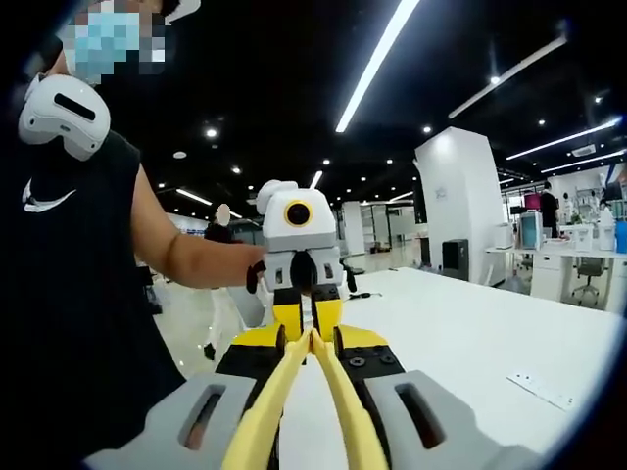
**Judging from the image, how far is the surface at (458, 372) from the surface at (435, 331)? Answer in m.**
roughly 0.276 metres

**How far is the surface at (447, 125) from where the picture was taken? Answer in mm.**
The depth is 2367 millimetres.

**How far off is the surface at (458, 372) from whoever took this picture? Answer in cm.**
Depth: 36.9 centimetres.

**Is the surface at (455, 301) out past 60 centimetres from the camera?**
yes

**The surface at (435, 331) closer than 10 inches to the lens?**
no

